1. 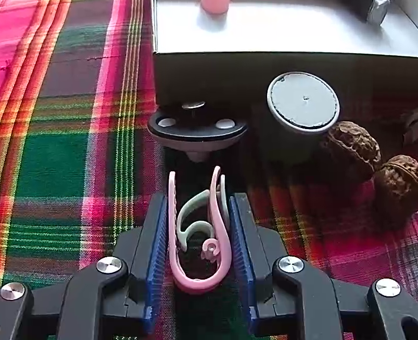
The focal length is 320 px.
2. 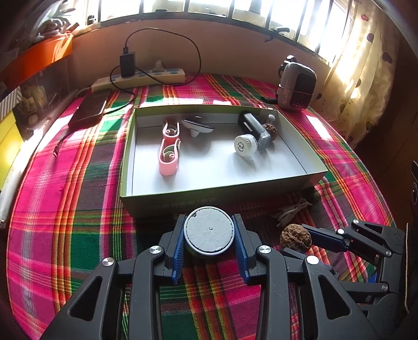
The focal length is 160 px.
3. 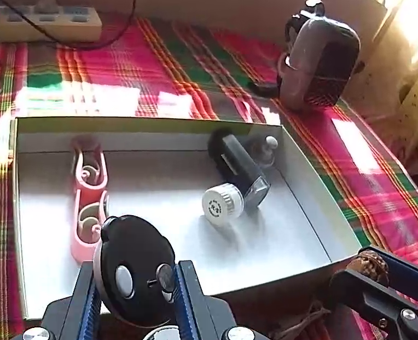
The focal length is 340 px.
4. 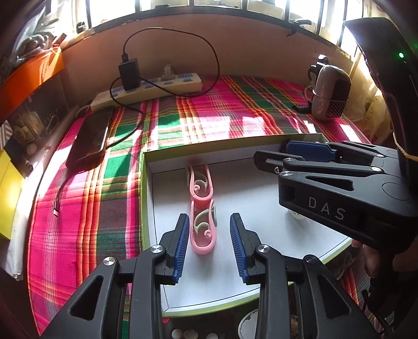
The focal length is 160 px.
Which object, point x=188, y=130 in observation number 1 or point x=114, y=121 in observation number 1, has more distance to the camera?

point x=114, y=121 in observation number 1

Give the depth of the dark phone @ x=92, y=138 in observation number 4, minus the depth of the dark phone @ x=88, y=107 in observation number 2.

-31 millimetres

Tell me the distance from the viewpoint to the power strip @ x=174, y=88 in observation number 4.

around 292 millimetres

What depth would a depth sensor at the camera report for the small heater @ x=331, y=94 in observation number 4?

around 217 millimetres

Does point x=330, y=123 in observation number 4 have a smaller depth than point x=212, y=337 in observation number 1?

no

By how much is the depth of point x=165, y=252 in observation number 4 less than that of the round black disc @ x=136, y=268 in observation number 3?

33 millimetres

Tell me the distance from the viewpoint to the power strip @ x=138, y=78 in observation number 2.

around 319 millimetres

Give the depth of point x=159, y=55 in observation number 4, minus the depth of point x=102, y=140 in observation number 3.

67 millimetres

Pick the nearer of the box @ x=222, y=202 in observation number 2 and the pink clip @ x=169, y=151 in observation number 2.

the box

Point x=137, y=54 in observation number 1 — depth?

around 186 millimetres

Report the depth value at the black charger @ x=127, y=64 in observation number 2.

around 296 millimetres

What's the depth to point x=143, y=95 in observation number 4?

around 285 millimetres

